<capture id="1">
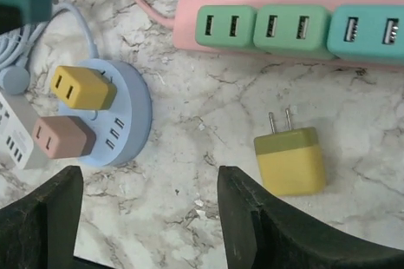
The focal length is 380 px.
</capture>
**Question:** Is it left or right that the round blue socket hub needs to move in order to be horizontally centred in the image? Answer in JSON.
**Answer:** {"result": "right"}

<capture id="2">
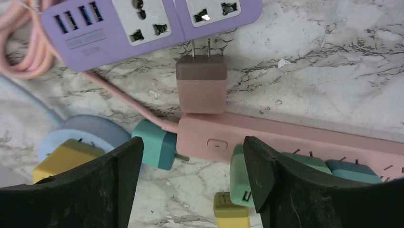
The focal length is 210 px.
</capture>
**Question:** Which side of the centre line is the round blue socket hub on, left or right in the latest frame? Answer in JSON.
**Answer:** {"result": "left"}

